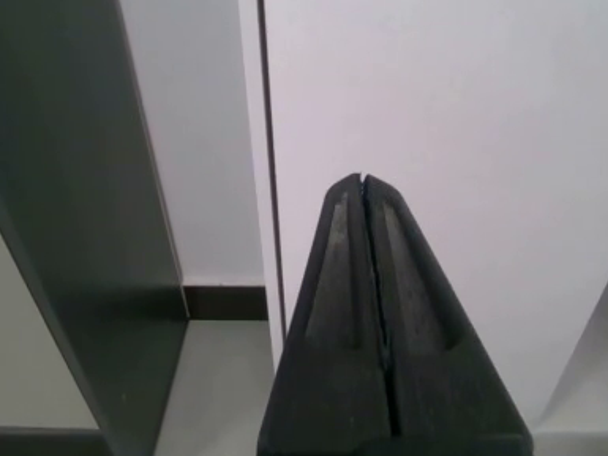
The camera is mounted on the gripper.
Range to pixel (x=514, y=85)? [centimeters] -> 30.5 centimeters
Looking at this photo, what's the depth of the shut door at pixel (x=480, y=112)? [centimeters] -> 31.7 centimeters
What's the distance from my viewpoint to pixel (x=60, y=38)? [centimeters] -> 45.2 centimeters
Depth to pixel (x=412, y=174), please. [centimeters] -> 34.7 centimeters
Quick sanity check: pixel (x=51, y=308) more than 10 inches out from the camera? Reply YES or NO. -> YES
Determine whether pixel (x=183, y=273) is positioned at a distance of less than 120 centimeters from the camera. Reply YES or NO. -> YES
